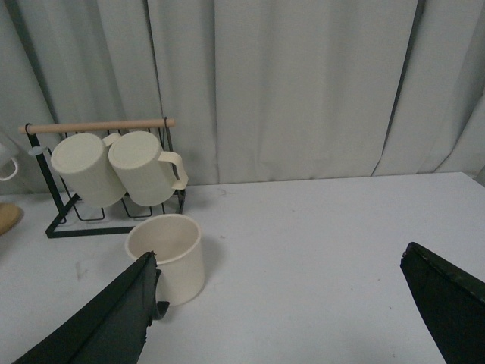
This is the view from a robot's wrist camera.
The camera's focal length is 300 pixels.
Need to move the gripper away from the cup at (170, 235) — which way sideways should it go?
right

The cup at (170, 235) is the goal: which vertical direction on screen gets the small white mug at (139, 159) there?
down

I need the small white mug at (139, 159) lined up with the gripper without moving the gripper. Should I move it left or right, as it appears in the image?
right

